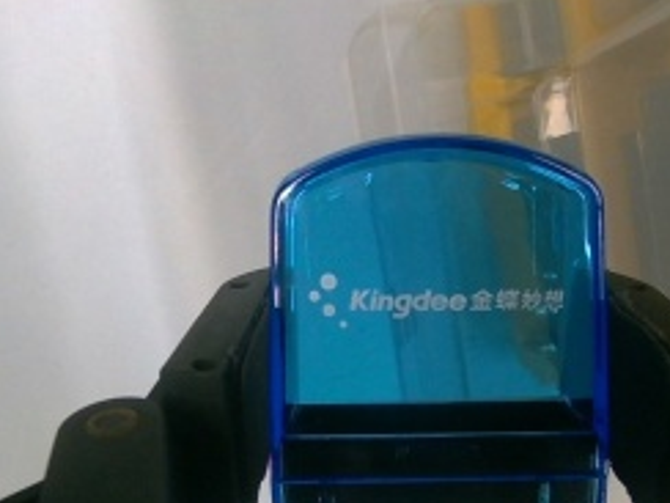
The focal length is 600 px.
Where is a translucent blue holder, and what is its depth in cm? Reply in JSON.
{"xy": [437, 303], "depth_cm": 8.5}
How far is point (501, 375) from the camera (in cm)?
8.6
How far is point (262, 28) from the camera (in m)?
0.293
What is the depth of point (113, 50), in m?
0.285
